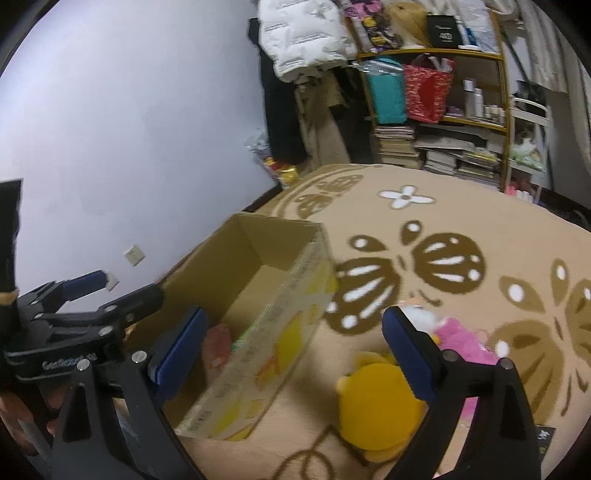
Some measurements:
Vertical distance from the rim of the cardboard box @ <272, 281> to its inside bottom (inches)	4.3 inches
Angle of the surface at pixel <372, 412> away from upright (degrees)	84°
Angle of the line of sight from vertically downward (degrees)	51°
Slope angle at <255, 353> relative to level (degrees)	88°
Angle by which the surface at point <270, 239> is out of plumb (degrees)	3°
